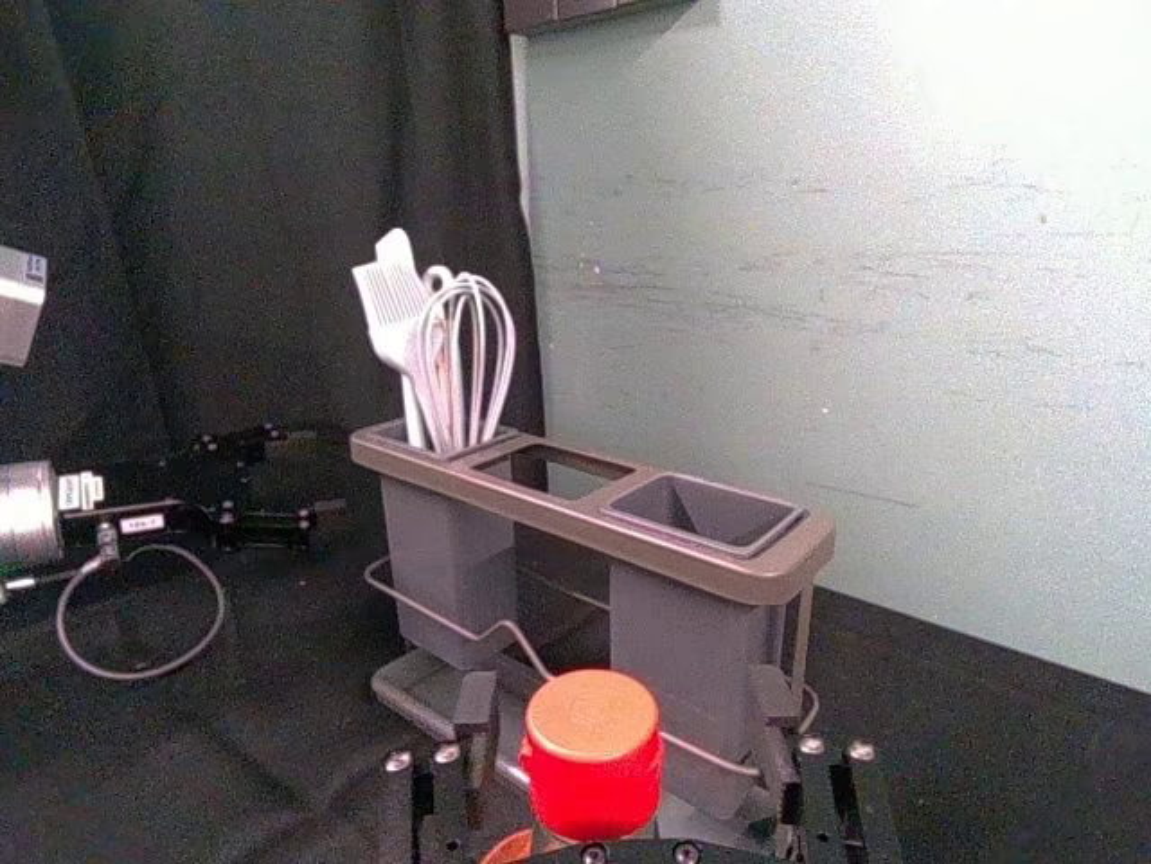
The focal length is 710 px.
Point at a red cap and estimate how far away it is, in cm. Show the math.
Pixel: (592, 742)
Edges: (520, 755), (662, 755)
Apparent size = 662 - 520 = 142 px
Physical size ≈ 3.0 cm
Depth = focal length × physical size / apparent size = 710 × 3.0 / 142 = 15.0 cm
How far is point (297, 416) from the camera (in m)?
0.86
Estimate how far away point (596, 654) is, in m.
0.44
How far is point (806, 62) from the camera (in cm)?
69.6
